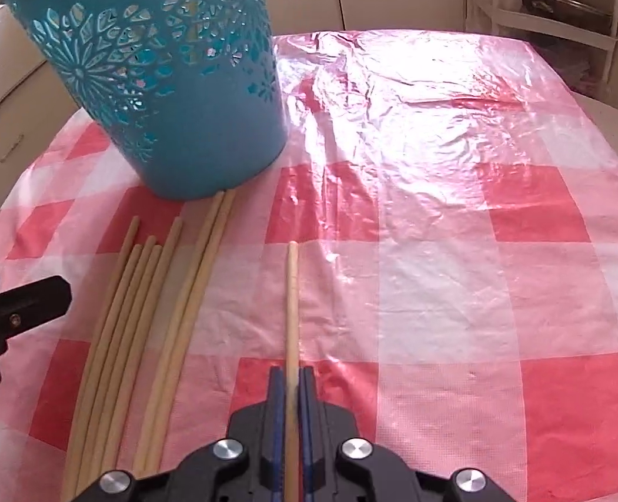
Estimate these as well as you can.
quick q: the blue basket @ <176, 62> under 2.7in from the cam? No.
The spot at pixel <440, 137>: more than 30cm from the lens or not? No.
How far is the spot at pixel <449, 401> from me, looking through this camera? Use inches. About 4.5in.
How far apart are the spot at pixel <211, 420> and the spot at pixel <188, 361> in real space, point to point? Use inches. About 1.1in.
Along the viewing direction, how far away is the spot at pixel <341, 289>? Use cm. About 15.0cm.
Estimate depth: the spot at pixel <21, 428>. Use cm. About 12.6cm.
